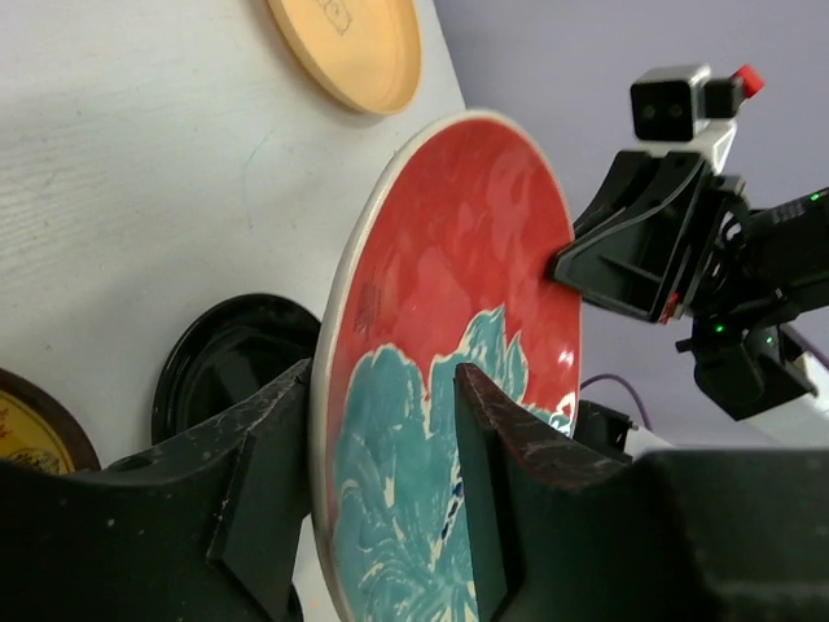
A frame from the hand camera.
Q: distance camera the plate at pixel x=454, y=285
Reply in plain English.
A: Maybe 20.0 centimeters.
Q: Where does the plate at pixel x=454, y=285 sit laterally compared with the fingertips? Reply in plain English.
A: Just about 2.4 centimeters right.
